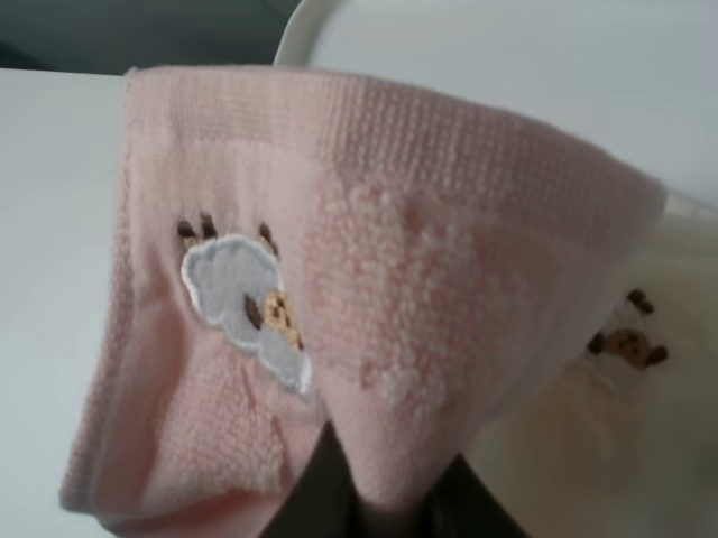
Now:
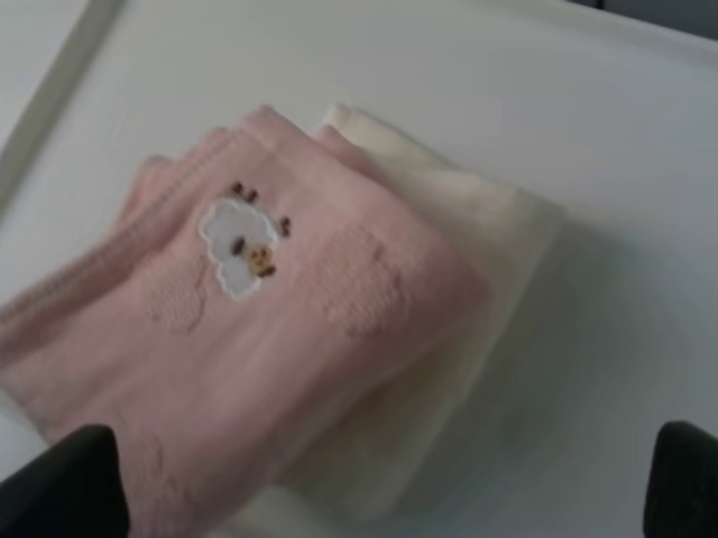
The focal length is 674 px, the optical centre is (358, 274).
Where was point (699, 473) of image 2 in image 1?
on the gripper
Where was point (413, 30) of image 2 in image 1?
[626, 42]
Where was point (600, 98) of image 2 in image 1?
out of view
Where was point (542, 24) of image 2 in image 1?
out of view
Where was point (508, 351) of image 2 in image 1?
out of view
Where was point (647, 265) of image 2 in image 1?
out of view
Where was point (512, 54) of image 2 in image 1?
out of view
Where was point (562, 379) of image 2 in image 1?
out of view
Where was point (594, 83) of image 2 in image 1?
out of view
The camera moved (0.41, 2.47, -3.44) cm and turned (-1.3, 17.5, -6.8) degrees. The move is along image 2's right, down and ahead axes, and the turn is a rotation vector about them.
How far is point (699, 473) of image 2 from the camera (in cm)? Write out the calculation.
Same point in image 1: it moves with the camera, so can't triangulate
Depth by eye: about 10.1 cm
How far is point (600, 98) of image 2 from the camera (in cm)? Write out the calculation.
Same point in image 1: out of view, so can't triangulate
Depth by eye: about 27.6 cm
